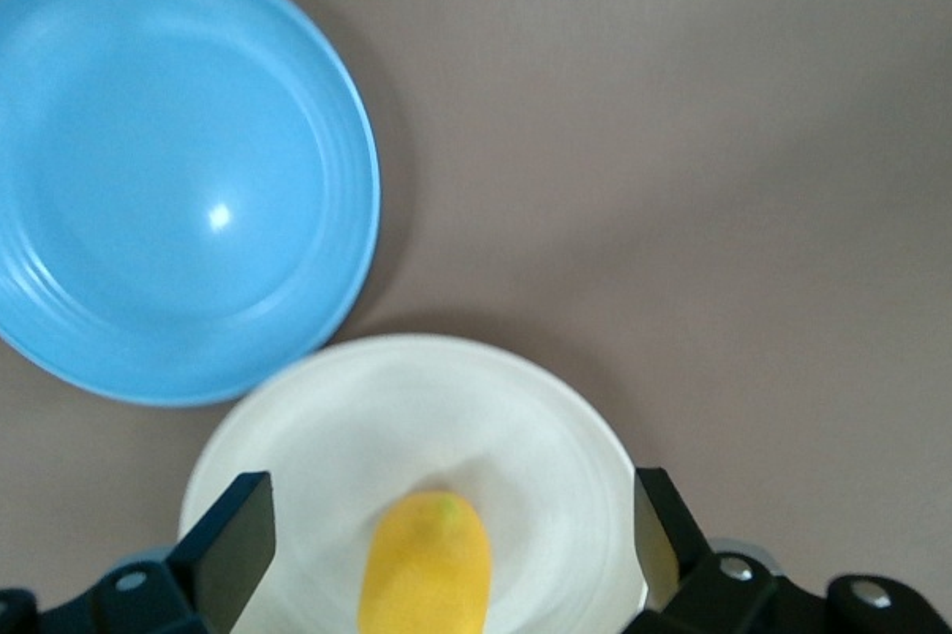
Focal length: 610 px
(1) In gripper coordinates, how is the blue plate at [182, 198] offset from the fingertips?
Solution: left 129 millimeters, up 73 millimeters, forward 123 millimeters
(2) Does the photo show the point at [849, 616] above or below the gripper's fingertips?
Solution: below
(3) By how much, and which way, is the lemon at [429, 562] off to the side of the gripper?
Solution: left 15 millimeters
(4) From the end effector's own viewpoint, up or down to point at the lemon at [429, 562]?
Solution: down
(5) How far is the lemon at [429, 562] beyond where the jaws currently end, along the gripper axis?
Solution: 81 millimeters
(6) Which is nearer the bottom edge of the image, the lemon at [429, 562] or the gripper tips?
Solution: the lemon at [429, 562]
